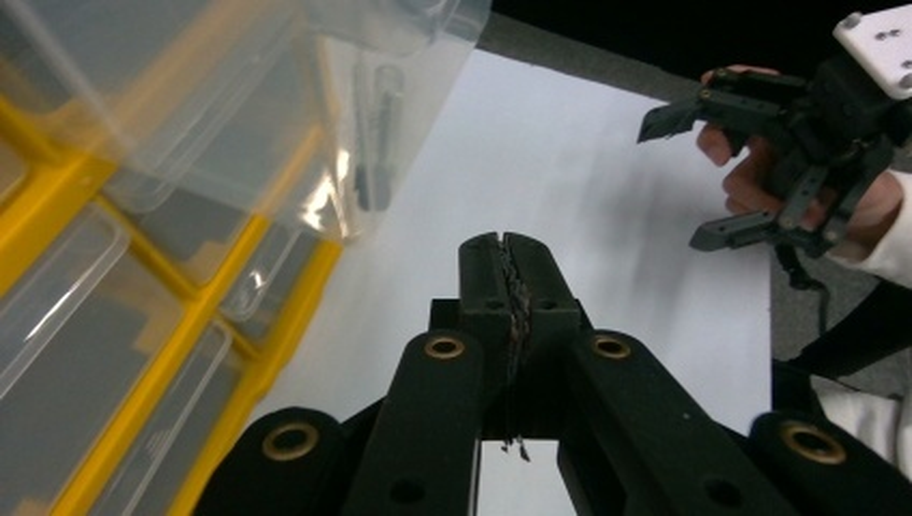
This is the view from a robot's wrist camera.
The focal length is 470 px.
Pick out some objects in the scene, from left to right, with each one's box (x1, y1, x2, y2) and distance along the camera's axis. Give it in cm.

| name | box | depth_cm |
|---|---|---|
| clear plastic bin | [0, 209, 183, 514] | 15.9 |
| clear plastic bin | [0, 140, 26, 204] | 12.3 |
| clear plastic bin | [92, 325, 241, 516] | 20.5 |
| clear plastic bin | [131, 189, 250, 284] | 20.0 |
| clear plastic bin | [222, 224, 301, 322] | 24.4 |
| clear plastic bin | [234, 232, 318, 344] | 28.2 |

